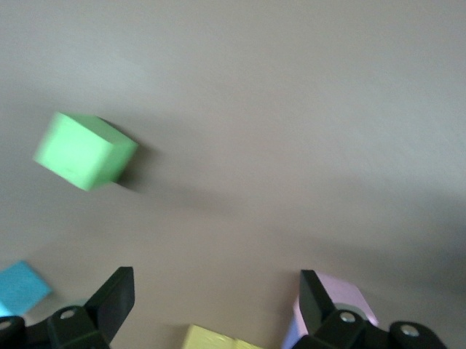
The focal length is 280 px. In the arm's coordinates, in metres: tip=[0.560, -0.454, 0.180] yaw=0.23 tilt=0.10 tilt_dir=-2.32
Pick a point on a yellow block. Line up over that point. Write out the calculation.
Yellow block: pixel (218, 338)
Spot straight below the gripper: (240, 206)
Gap right in the picture ≈ -0.030 m
Gap up in the picture ≈ -0.177 m
Picture right, in the arm's axes = (cos(yaw), sin(yaw)) = (cos(0.23), sin(0.23)) = (0.974, 0.228)
Picture up, in the arm's axes = (-sin(yaw), cos(yaw)) = (-0.228, 0.974)
Move = gap right × picture right + gap up × picture up = -0.030 × (0.974, 0.228) + (-0.177) × (-0.228, 0.974) = (0.011, -0.179) m
Target = tip + move = (0.560, -0.454) + (0.011, -0.179) = (0.571, -0.633) m
Distance to move = √(0.011² + (-0.179)²) = 0.179 m
Lined up before moving (within 0.02 m)? 0.179 ≥ 0.02, so no
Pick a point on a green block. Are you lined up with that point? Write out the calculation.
Green block: pixel (83, 150)
Spot straight below the gripper: (240, 206)
Gap right in the picture ≈ -0.155 m
Gap up in the picture ≈ 0.073 m
Picture right, in the arm's axes = (cos(yaw), sin(yaw)) = (cos(0.23), sin(0.23)) = (0.974, 0.228)
Picture up, in the arm's axes = (-sin(yaw), cos(yaw)) = (-0.228, 0.974)
Move = gap right × picture right + gap up × picture up = -0.155 × (0.974, 0.228) + 0.073 × (-0.228, 0.974) = (-0.168, 0.036) m
Target = tip + move = (0.560, -0.454) + (-0.168, 0.036) = (0.392, -0.418) m
Distance to move = √((-0.168)² + 0.036²) = 0.172 m
Lined up (within 0.02 m)? 0.172 ≥ 0.02, so no
